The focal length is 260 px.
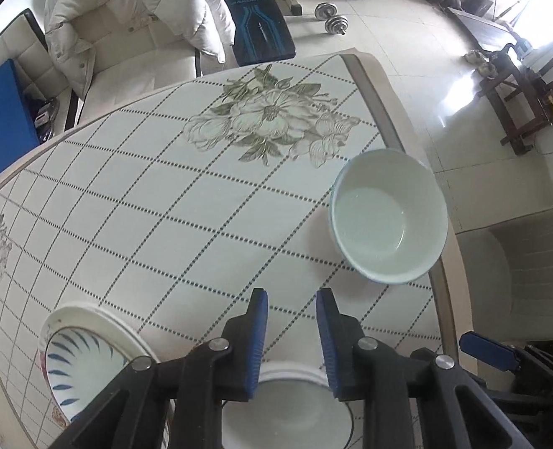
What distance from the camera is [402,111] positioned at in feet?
0.910

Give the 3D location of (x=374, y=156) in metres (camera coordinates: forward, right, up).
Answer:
(0.204, 0.083, 0.059)

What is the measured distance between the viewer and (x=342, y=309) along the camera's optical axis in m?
0.242

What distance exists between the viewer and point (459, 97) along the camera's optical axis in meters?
1.126

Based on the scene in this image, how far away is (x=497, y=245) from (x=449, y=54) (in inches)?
59.38

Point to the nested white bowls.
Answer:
[288, 424]

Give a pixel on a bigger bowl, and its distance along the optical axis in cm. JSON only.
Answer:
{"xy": [388, 224], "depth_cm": 25.6}

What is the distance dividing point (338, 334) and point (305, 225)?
0.552 ft

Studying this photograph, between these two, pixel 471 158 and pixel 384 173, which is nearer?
pixel 384 173

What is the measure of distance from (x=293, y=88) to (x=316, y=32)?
4.182 feet

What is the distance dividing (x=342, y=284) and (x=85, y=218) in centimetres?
30.5

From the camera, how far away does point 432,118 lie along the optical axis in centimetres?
108.3

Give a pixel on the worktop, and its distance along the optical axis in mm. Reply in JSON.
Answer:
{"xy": [129, 211], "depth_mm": 250}

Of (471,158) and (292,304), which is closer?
(292,304)

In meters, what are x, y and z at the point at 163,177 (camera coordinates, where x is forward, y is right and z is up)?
(0.257, -0.123, 0.051)

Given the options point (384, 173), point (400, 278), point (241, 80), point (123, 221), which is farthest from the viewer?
point (241, 80)

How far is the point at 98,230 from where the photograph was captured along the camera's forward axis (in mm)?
246

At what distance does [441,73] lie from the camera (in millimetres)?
1148

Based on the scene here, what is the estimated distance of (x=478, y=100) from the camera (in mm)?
1138

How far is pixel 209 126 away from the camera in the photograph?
26.7 centimetres
